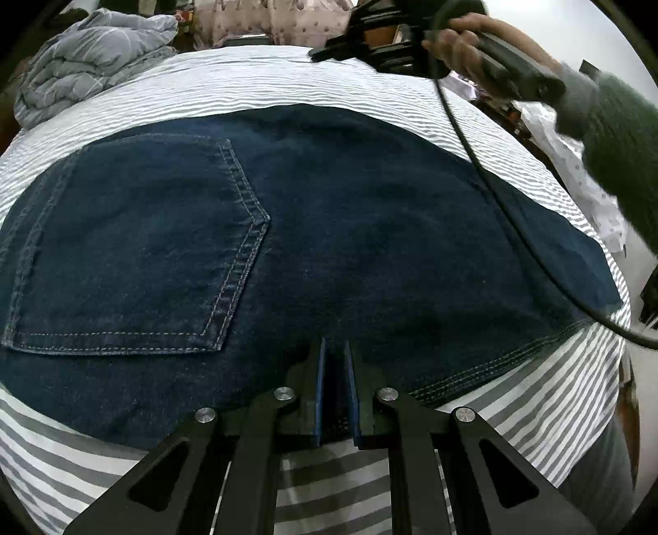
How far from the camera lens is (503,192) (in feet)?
0.825

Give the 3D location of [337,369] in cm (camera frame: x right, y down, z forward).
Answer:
(0.5, 4.2, 11.3)

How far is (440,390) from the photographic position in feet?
0.378

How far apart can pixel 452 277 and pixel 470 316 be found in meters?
0.029

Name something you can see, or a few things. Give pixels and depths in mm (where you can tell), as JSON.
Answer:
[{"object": "stitched back pocket", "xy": [136, 247], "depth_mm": 114}, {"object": "grey quilt", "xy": [91, 62]}, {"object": "green sleeve", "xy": [617, 124]}]

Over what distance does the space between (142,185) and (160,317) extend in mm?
104

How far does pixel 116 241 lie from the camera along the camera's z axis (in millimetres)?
112

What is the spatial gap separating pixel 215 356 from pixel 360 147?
0.210 metres

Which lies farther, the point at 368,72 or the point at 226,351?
the point at 368,72

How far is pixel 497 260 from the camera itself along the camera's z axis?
0.605ft

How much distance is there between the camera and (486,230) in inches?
7.91

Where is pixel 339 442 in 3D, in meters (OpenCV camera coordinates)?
(0.005, 0.074, 0.096)

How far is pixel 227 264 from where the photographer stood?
0.416 ft

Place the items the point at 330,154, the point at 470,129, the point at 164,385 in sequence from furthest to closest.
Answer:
the point at 470,129
the point at 330,154
the point at 164,385

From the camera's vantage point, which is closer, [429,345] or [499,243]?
[429,345]

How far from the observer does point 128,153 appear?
146mm

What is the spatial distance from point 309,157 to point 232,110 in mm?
157

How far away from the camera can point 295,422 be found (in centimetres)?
6.7
